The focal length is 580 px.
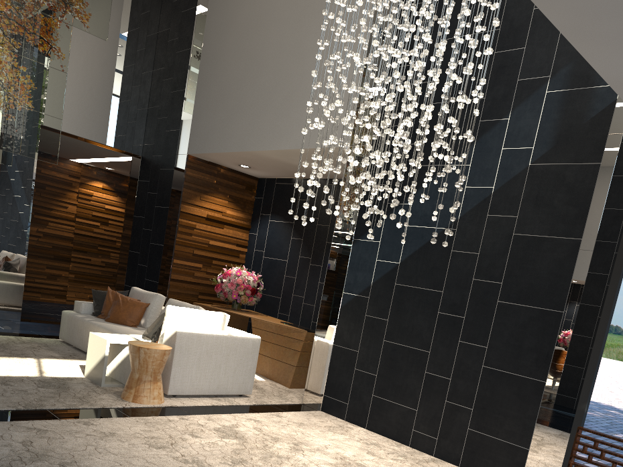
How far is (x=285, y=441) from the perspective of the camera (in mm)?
4581

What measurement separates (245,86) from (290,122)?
3.72 feet

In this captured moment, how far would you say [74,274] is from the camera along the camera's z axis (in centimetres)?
1199

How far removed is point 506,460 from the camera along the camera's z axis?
443 cm

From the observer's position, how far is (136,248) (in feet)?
31.2

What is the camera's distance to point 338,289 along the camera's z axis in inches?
243

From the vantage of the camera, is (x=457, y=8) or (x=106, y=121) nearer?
(x=457, y=8)

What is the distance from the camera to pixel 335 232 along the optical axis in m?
6.36

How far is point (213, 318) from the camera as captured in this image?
5.94m

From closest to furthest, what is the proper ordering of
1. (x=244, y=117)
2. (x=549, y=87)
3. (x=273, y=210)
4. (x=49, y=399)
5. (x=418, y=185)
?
(x=49, y=399) → (x=549, y=87) → (x=418, y=185) → (x=244, y=117) → (x=273, y=210)

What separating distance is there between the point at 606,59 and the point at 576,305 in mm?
1772

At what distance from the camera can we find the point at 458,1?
580 cm

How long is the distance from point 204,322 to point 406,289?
2.06m

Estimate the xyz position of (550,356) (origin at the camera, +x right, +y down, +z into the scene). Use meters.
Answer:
(1.87, 0.94, 4.39)

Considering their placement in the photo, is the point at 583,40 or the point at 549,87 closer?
the point at 583,40

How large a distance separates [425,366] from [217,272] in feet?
15.6

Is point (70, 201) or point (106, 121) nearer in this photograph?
point (106, 121)

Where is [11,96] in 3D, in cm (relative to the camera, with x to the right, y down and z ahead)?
(-361, -159, 765)

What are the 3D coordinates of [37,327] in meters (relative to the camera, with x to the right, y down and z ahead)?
(-3.91, 1.33, 8.22)

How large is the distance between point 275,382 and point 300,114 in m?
3.20

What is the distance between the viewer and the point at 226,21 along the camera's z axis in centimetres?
857

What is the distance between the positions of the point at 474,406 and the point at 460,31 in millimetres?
2823

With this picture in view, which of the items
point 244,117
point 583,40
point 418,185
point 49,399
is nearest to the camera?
point 583,40
